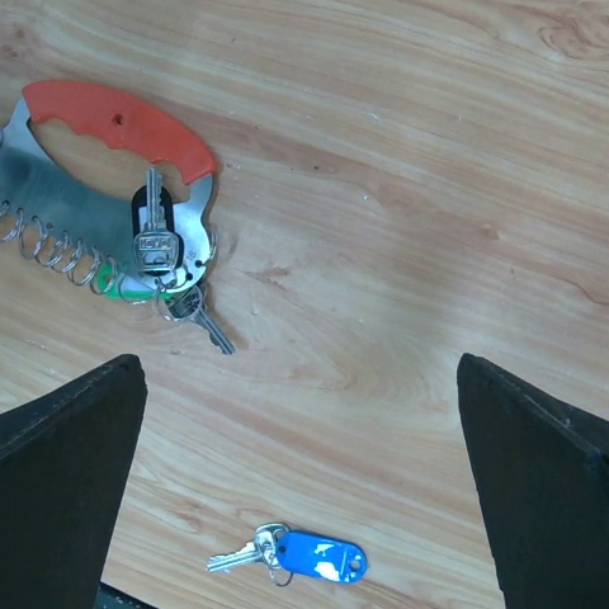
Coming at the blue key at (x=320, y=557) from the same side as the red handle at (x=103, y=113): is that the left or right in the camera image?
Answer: left
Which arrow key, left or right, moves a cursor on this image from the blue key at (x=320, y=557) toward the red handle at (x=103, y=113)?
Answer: left
